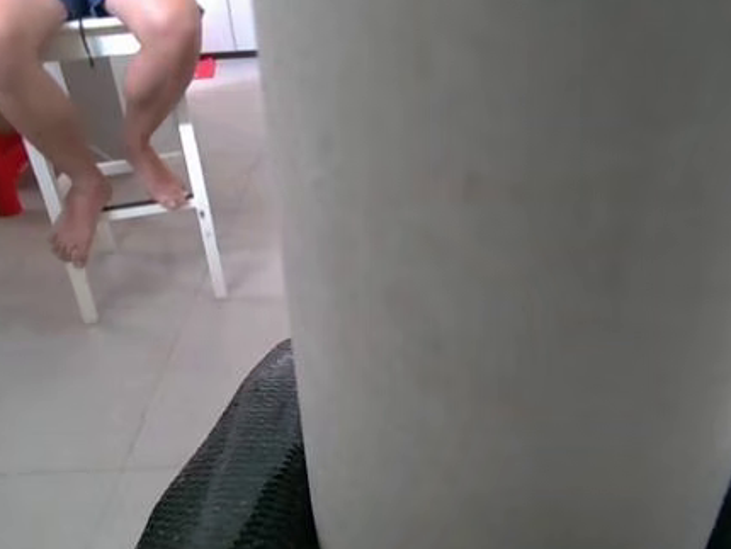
> What's the range from the camera to the point at x=250, y=425 (centimetres)?
6.7
> What's the range from the camera to the point at x=368, y=534 (centimetres)?
5.6
> What's the range from the camera to the point at x=249, y=451 (centimetres)?
6.4
> What's the range from the camera to the point at x=237, y=434 (centimetres)?
6.7
> What's the range from the camera to the point at x=235, y=468 (centimetres)?
6.2
> What's the range from the camera to the point at x=305, y=473 (centimetres)?
6.2
